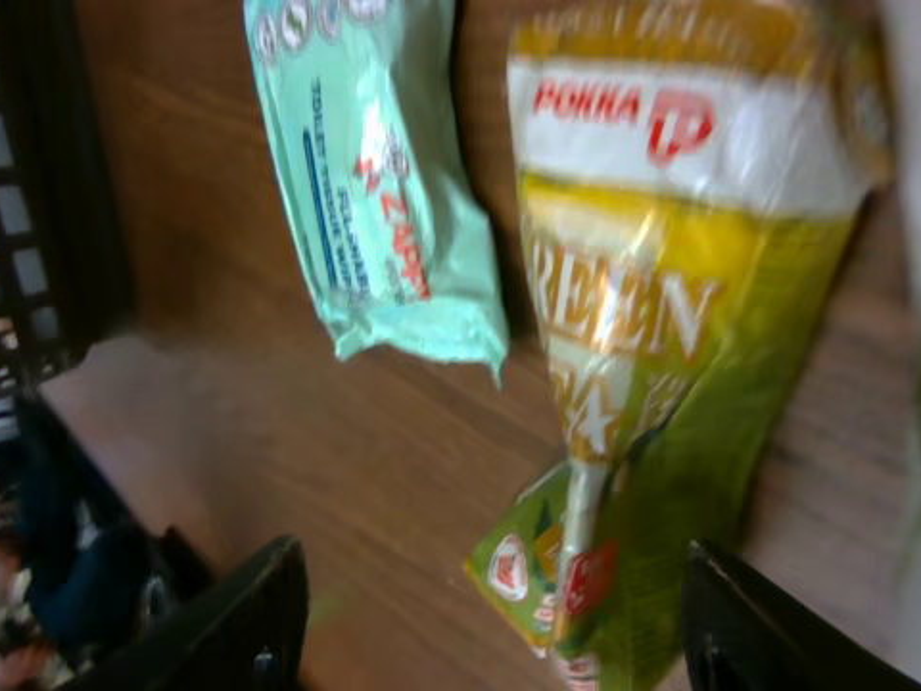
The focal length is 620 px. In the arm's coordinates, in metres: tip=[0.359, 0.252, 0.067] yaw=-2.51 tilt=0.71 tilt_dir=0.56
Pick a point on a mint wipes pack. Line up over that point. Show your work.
Mint wipes pack: pixel (388, 221)
Spot straight below the gripper: (559, 515)
Gap right in the picture: about -0.076 m
Gap up in the picture: about 0.036 m
Picture right, in the arm's axes = (cos(yaw), sin(yaw)) = (cos(-2.51), sin(-2.51)) = (-0.807, -0.590)
Picture up, in the arm's axes = (-sin(yaw), cos(yaw)) = (0.590, -0.807)
Move = gap right * picture right + gap up * picture up = -0.076 * (-0.807, -0.590) + 0.036 * (0.590, -0.807) = (0.083, 0.016) m
New position = tip + move = (0.359, 0.252) + (0.083, 0.016) = (0.442, 0.268) m
Distance to move = sqrt(0.083^2 + 0.016^2) = 0.085 m
Lined up before moving (within 0.02 m)? 0.085 >= 0.02, so no
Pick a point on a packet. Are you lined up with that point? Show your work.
Packet: pixel (695, 106)
Spot straight below the gripper: (559, 515)
Gap right in the picture: about 0.010 m
Gap up in the picture: about 0.066 m
Picture right, in the arm's axes = (cos(yaw), sin(yaw)) = (cos(-2.51), sin(-2.51)) = (-0.807, -0.590)
Picture up, in the arm's axes = (-sin(yaw), cos(yaw)) = (0.590, -0.807)
Move = gap right * picture right + gap up * picture up = 0.010 * (-0.807, -0.590) + 0.066 * (0.590, -0.807) = (0.031, -0.059) m
New position = tip + move = (0.359, 0.252) + (0.031, -0.059) = (0.390, 0.193) m
Distance to move = sqrt(0.031^2 + (-0.059)^2) = 0.067 m
Lined up (within 0.02 m)? 0.067 >= 0.02, so no
